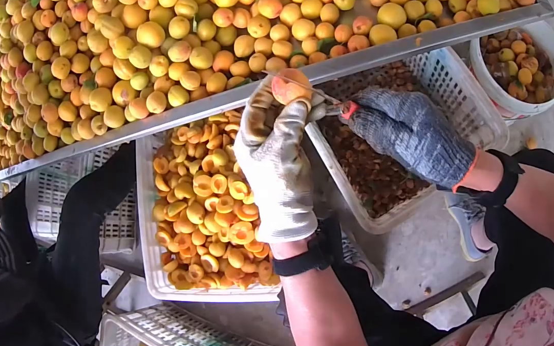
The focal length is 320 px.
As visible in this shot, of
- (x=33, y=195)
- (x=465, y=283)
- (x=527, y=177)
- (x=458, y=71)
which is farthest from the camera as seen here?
(x=33, y=195)

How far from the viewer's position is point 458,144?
248 mm

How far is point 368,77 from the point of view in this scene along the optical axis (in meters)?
0.845

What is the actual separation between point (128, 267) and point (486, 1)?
3.998 feet

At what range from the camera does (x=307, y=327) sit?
320 mm

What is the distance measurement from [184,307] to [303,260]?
29.79 inches

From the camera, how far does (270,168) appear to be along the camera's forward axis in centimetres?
28.4

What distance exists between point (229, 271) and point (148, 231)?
0.700 ft

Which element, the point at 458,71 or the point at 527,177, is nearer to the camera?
the point at 527,177

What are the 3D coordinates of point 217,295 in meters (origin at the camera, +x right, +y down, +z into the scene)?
(-0.122, 0.261, 0.618)

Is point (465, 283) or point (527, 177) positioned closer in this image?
point (527, 177)

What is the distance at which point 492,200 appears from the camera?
268mm

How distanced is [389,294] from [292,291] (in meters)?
0.574

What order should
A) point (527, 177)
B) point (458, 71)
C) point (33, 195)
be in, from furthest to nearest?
point (33, 195), point (458, 71), point (527, 177)

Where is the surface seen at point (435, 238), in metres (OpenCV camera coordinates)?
(0.411, 0.191, 0.748)

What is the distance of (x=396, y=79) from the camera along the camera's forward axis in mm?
802

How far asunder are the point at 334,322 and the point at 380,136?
0.205 m

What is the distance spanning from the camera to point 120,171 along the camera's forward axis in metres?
0.804

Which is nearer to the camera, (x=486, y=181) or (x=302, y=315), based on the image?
(x=486, y=181)

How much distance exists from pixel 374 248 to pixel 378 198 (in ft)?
0.471

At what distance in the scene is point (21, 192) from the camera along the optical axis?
2.703 ft

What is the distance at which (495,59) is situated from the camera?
22.55 inches

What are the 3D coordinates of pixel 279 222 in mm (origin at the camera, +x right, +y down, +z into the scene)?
(2, 47, 298)
